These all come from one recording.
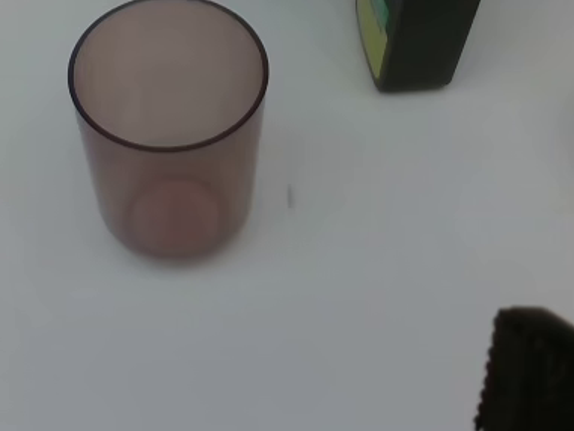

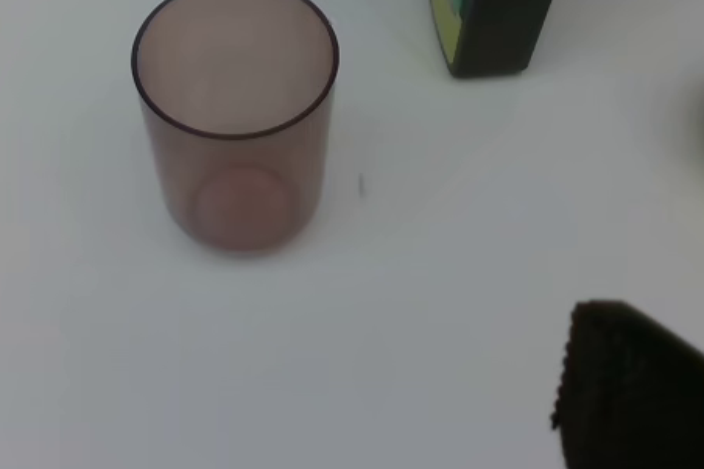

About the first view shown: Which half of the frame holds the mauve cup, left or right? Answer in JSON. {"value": "left"}
